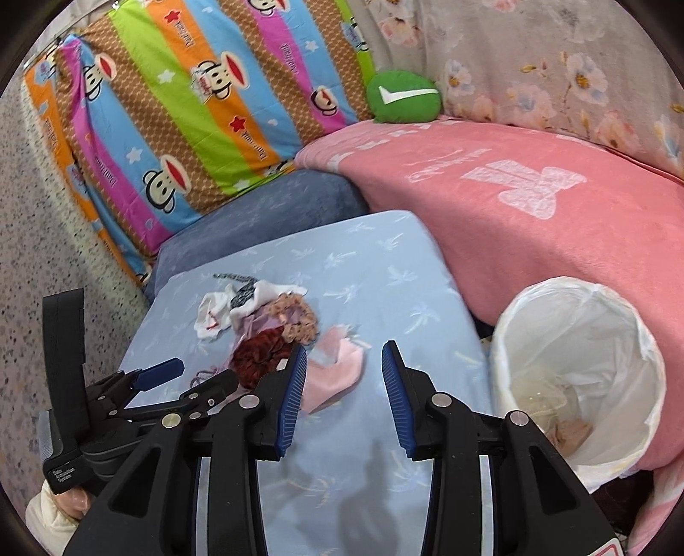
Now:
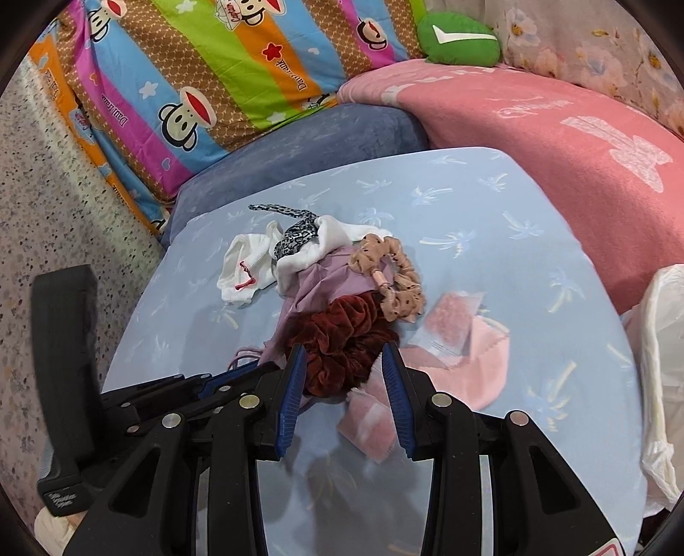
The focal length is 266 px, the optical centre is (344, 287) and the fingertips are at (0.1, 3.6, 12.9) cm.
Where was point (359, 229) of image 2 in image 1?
[285, 288]
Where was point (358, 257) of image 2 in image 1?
[271, 307]
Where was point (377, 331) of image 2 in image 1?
[285, 348]
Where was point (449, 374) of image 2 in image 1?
[322, 372]
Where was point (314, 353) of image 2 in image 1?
[251, 361]
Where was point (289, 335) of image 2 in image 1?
[236, 352]
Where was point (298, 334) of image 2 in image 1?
[240, 350]
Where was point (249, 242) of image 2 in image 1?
[214, 298]
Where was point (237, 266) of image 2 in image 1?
[207, 314]
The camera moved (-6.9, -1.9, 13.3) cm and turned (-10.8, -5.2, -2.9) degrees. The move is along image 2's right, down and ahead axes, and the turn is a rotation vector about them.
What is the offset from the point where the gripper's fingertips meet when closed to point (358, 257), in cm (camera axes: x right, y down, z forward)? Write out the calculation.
In image 1: (271, 307)
Lens distortion: small
Corrected for the turn = (271, 307) rotated by (10.8, 5.2, 2.9) degrees = (297, 254)
Shift in x = 297 - 358 = -61 px
Pixels from centre = 297 - 344 = -47 px
Depth = (focal length × move right - pixels from centre × move ahead) / shift = (266 × (-6.9) - (-47) × 13.3) / (-61) = (-1835.4 - (-625.1)) / (-61) = -1210.3 / (-61) = 19.8 cm
Right of the camera = (x - centre x) × depth / focal length = (358 - 344) × 19.8 / 266 = 1.0 cm
Down from the camera = (y - centre y) × depth / focal length = (257 - 287) × 19.8 / 266 = -2.2 cm
Offset = (right, down, depth) - fingertips = (1.0, -2.2, 19.8) - (0.1, 3.6, 12.9) = (0.9, -5.8, 6.9) cm
Would the fingertips close on that exact spot? no
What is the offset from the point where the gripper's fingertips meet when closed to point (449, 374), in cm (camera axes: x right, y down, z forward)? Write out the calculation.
In image 1: (322, 372)
Lens distortion: too large to triangulate
Depth ≈ 15.0 cm
Right of the camera ≈ 6.6 cm
Down from the camera ≈ 5.4 cm
Offset = (right, down, depth) - fingertips = (6.6, 5.4, 15.0) - (0.1, 3.6, 12.9) = (6.5, 1.8, 2.1) cm
Would the fingertips close on that exact spot? no
